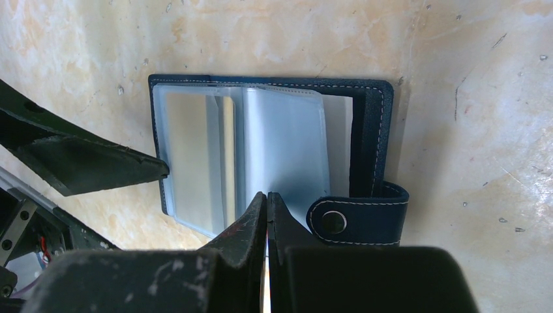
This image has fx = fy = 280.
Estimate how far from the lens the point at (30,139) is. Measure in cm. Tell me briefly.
Roughly 15.8 centimeters from the viewpoint.
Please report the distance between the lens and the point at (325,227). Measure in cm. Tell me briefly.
It's 11.1 centimeters away.
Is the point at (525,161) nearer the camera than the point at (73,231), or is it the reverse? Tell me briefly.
Looks like the point at (525,161).
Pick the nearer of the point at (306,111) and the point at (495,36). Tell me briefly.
The point at (495,36) is closest.
